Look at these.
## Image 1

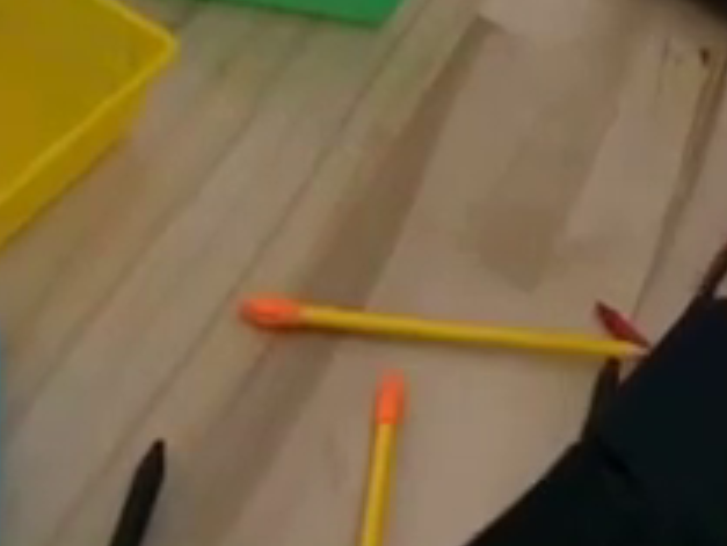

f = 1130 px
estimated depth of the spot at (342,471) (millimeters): 468
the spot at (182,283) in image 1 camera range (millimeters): 501
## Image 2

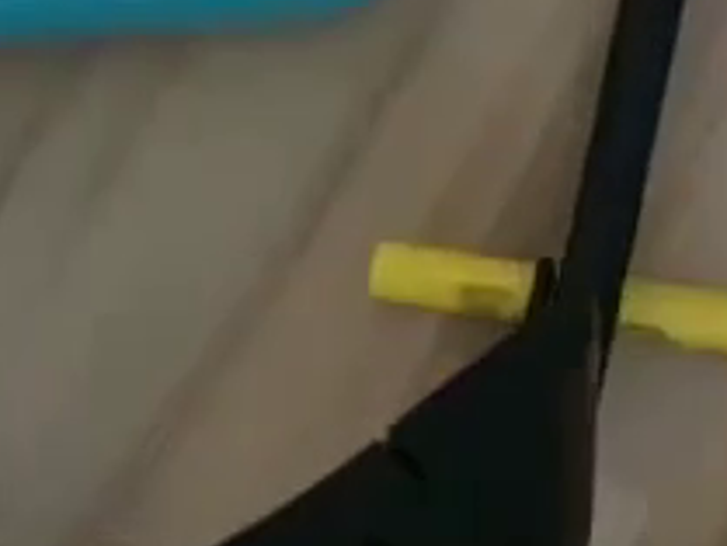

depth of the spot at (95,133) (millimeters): 183
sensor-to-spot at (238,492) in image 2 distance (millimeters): 189
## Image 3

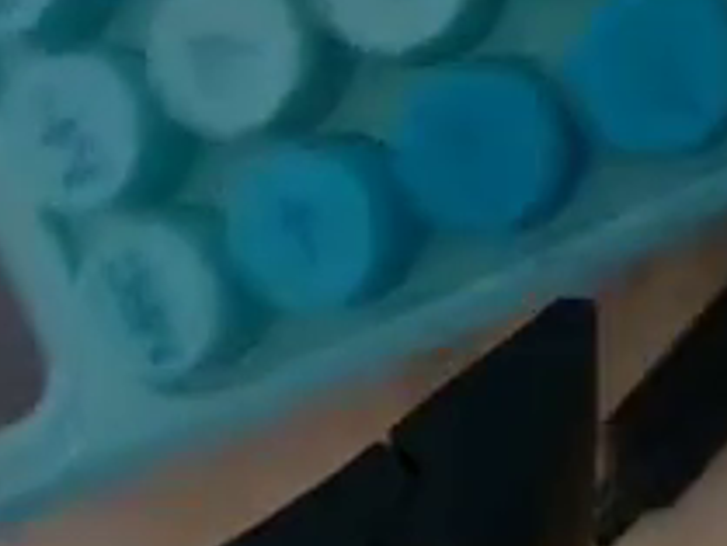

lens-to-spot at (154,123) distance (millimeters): 125
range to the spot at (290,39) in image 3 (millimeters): 116
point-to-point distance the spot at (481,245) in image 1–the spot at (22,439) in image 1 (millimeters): 205
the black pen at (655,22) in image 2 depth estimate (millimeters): 167
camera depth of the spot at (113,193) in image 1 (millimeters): 517
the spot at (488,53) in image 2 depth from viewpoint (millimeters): 179
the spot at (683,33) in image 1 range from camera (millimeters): 645
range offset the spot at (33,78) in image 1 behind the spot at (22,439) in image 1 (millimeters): 79
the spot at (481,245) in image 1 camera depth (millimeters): 537
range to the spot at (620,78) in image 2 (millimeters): 169
